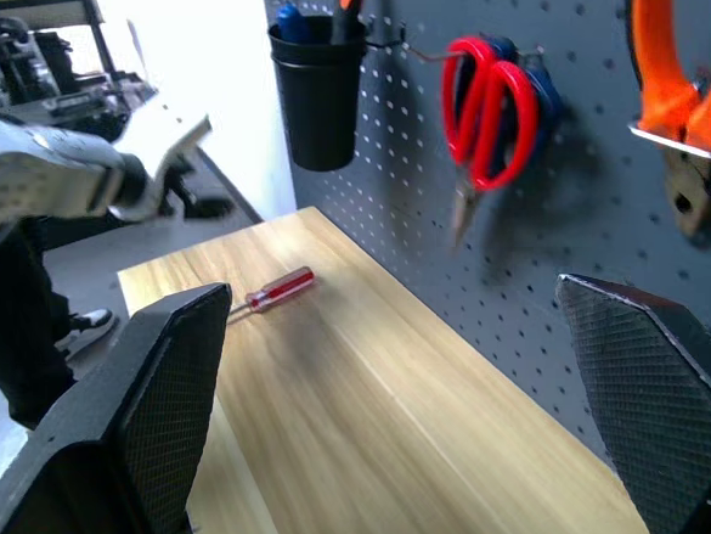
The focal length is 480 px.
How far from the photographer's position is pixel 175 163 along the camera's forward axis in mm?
391

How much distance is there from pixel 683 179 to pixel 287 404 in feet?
1.164

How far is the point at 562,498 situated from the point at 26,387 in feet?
3.445

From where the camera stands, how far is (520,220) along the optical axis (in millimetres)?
367

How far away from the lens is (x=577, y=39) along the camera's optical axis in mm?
267

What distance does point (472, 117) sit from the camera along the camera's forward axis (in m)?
0.304

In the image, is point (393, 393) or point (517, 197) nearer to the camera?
point (517, 197)

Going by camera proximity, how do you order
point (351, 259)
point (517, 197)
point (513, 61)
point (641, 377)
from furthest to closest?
point (351, 259)
point (517, 197)
point (513, 61)
point (641, 377)

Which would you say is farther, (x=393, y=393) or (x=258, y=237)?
(x=258, y=237)

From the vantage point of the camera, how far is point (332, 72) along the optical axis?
38.4 centimetres

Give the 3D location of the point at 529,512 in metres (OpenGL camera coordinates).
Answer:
(0.126, -0.178, -0.344)

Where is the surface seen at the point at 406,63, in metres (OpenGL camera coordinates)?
(0.044, 0.177, -0.415)

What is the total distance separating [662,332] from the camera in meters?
0.071

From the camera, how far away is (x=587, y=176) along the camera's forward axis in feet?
0.965

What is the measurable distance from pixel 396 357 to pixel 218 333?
39.8cm

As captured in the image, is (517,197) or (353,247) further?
(353,247)

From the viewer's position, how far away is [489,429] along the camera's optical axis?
40.1 cm

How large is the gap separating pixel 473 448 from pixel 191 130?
0.342m

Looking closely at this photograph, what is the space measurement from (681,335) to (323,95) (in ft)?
1.213

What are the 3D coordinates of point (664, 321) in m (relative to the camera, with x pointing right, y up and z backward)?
(0.047, -0.008, -0.072)

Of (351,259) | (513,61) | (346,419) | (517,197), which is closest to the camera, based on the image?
(513,61)

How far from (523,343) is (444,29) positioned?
0.866 ft

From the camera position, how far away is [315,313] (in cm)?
54.6
